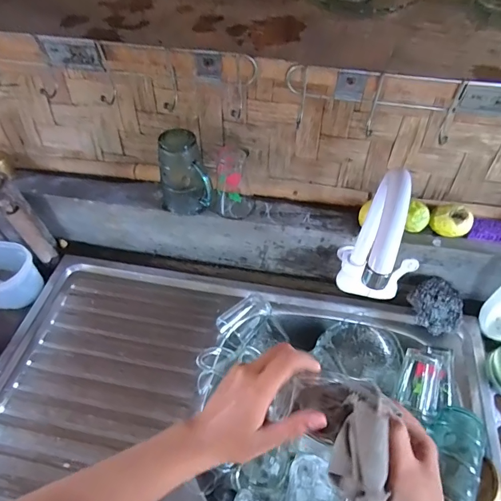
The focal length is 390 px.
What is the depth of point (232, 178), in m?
0.61
